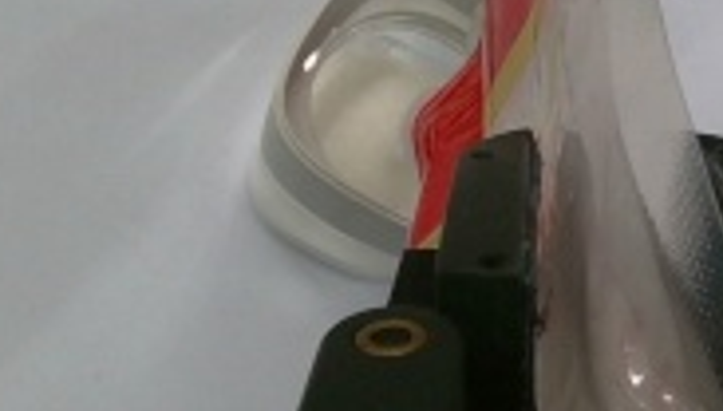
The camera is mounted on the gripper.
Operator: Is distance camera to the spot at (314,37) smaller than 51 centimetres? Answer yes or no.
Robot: yes
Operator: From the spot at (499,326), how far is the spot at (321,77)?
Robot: Around 173 millimetres, point to point.
